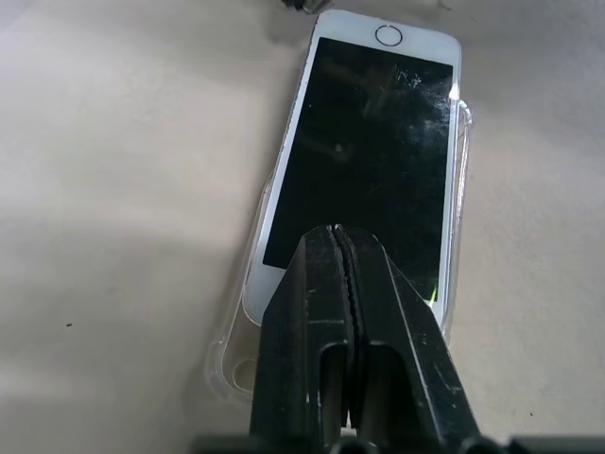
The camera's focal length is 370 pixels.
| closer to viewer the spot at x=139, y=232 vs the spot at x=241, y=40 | the spot at x=139, y=232 |
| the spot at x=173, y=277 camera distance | 10.0 centimeters |
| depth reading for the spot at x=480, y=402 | 9.3 centimeters |
